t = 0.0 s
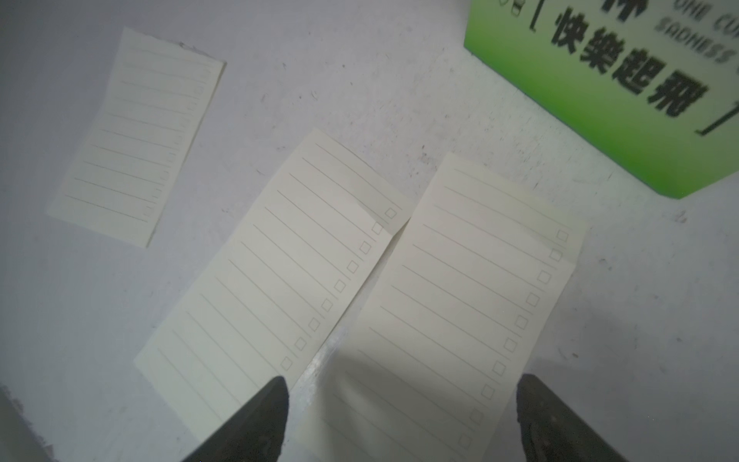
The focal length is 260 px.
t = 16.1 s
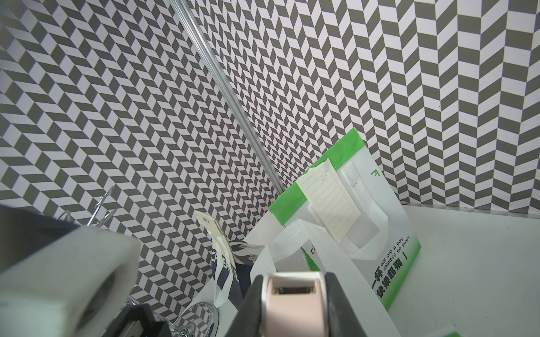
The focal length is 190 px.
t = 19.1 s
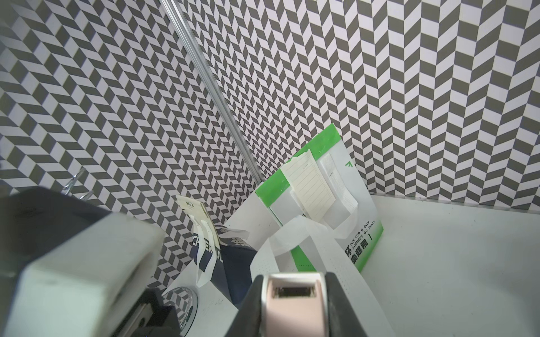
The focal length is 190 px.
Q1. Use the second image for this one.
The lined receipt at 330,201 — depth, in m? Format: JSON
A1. {"answer_m": 0.300}

